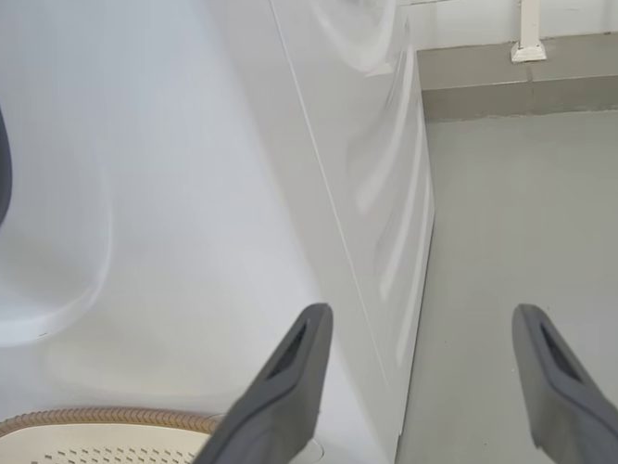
### Camera distance of pixel (262, 130), in inches?
8.0

### Looking at this photo, what's the depth of pixel (560, 274), in inches?
21.0

### What's nearer the camera in this picture, pixel (495, 327) or pixel (326, 239)?
pixel (326, 239)

### how far apart pixel (328, 120) and pixel (326, 239)
(Unit: inches)
2.7

### depth of pixel (521, 186)
(Unit: inches)
26.9

